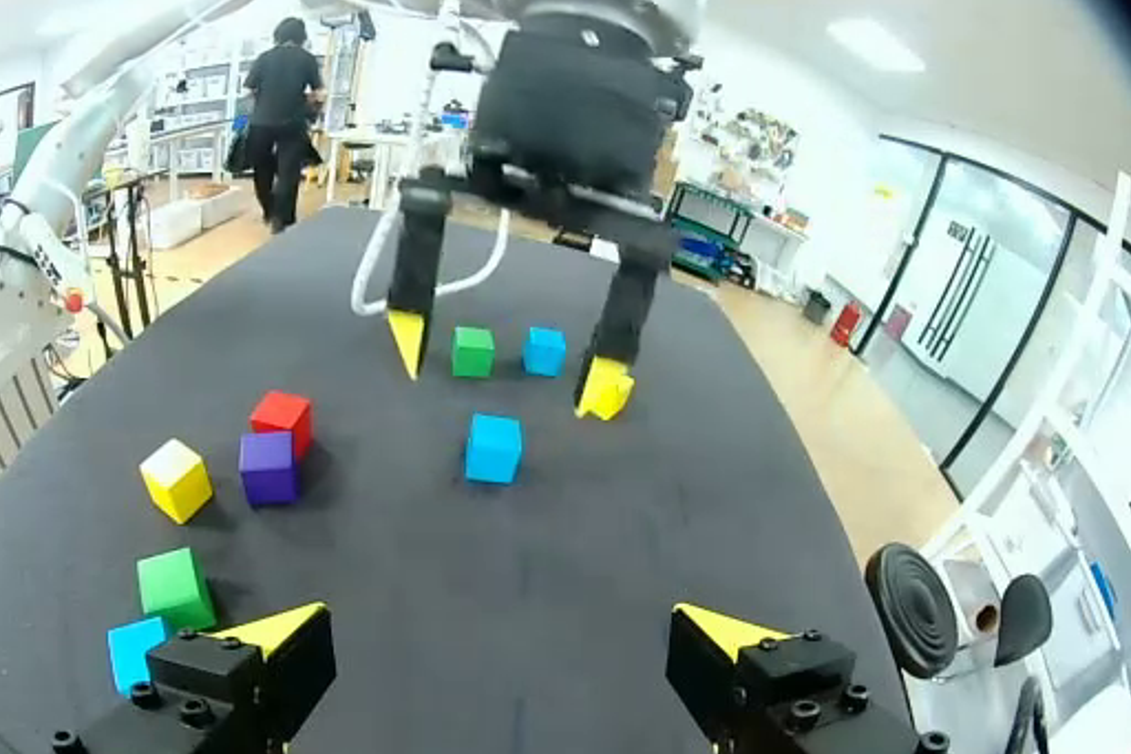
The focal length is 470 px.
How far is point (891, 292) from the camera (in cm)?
329.2
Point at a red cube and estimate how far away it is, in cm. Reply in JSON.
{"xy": [279, 410], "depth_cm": 25.9}
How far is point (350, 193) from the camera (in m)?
3.297
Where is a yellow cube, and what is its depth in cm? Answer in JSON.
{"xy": [177, 476], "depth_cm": 20.1}
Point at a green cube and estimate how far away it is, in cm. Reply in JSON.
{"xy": [173, 580], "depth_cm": 16.3}
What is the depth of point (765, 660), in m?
0.065
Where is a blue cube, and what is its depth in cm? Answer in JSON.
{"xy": [495, 436], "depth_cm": 28.8}
